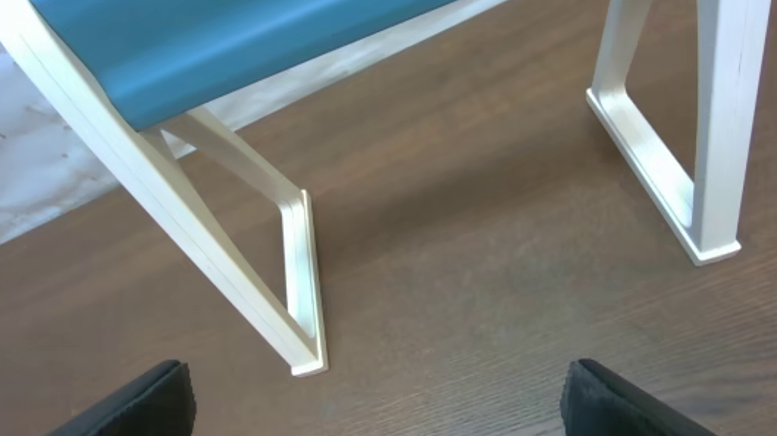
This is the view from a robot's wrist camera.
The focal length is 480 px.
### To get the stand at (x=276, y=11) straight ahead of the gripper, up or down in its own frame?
up

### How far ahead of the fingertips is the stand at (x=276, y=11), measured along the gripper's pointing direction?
0.14m

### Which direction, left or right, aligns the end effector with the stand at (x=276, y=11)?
left

